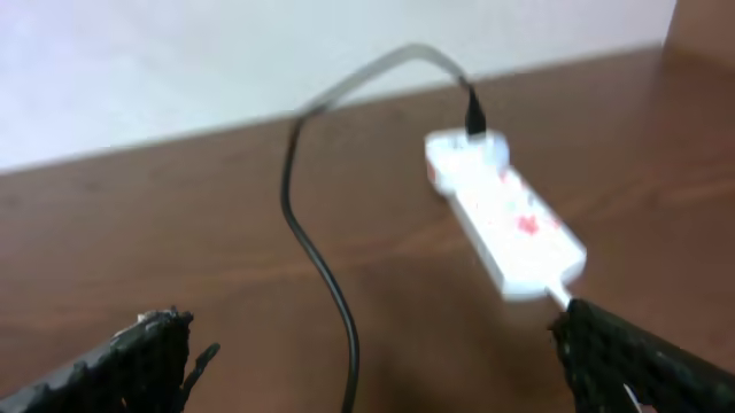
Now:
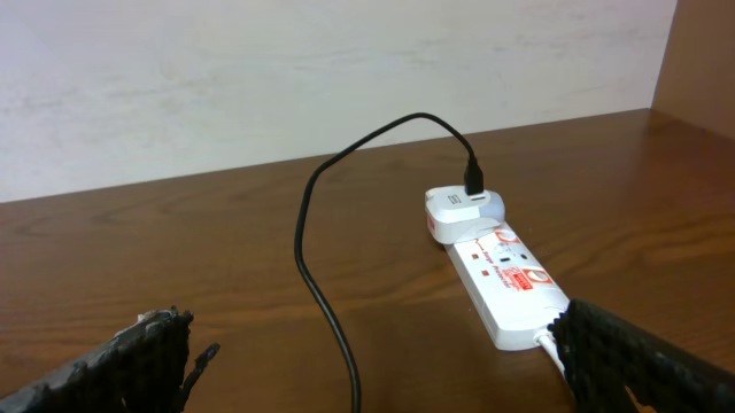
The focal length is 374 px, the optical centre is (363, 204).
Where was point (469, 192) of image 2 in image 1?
[470, 134]
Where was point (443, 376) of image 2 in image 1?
[449, 329]
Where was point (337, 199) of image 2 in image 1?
[333, 154]
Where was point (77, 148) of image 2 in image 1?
[58, 114]
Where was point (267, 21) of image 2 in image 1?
out of view
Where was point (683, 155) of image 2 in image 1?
[701, 90]
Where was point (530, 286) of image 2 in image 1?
[537, 235]
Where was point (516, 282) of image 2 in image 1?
[522, 231]
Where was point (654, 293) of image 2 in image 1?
[667, 235]
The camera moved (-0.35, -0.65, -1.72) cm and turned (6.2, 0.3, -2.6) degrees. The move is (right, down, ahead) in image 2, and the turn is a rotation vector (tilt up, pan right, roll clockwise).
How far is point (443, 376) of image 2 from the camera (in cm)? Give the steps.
In image 1: (449, 329)
Lens distortion: small
Without the rotation = (449, 329) rotated by (-6.2, -0.3, 2.6) degrees = (444, 380)
Disparity in y = 380 - 376 = 4 px, too small to triangulate
Depth ≈ 26.3 cm
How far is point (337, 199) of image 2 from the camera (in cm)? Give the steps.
In image 1: (333, 154)
Lens distortion: small
Without the rotation = (333, 154) rotated by (-6.2, -0.3, 2.6) degrees = (333, 193)
Disparity in y = 193 - 199 = -6 px, too small to triangulate
Depth ≈ 49.4 cm
